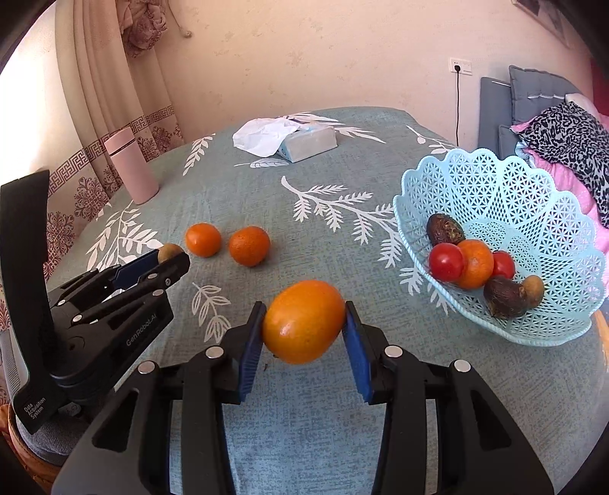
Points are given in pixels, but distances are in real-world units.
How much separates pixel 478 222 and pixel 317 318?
0.210m

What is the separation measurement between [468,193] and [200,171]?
45.1cm

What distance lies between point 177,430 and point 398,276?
0.203 m

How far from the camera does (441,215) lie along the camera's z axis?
0.579 ft

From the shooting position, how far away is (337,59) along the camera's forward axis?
0.812 meters

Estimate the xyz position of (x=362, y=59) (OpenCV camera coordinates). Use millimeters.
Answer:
(290, -901, 808)

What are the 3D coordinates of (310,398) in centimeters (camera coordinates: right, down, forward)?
(0.5, 9.3, 12.5)

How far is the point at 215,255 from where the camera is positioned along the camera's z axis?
24.1 centimetres

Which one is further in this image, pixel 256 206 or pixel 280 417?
pixel 256 206

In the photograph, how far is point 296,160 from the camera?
35.7cm

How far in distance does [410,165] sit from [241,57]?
98.7cm

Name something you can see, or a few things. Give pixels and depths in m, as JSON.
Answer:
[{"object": "kiwi", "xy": [170, 251], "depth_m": 0.180}, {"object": "light blue lattice basket", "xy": [476, 183], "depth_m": 0.198}]

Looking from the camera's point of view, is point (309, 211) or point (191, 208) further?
point (191, 208)

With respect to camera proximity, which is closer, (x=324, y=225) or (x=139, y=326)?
(x=139, y=326)

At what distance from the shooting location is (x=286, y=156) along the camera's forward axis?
14.30 inches

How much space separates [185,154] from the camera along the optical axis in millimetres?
497

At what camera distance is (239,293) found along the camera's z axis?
200mm

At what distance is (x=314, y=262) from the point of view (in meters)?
0.209
